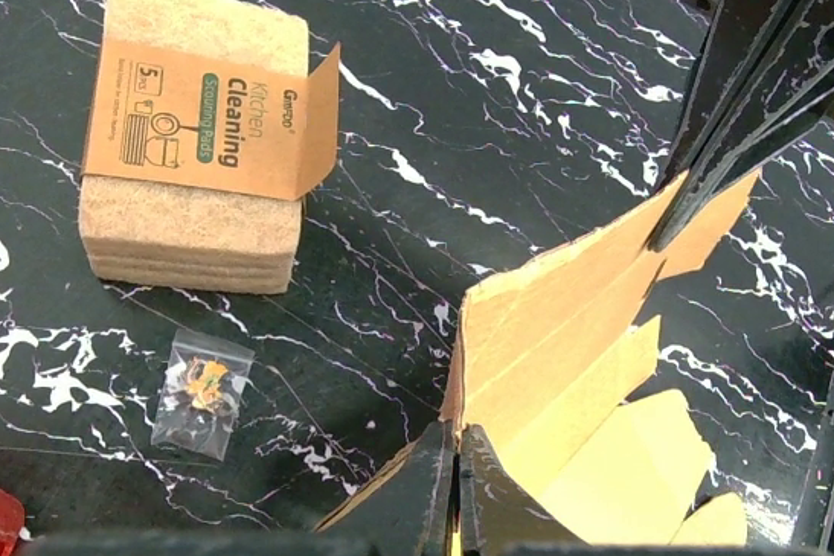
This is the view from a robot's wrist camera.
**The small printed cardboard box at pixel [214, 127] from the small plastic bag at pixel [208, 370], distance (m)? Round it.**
0.12

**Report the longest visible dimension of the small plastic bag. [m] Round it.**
0.06

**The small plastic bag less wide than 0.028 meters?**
No

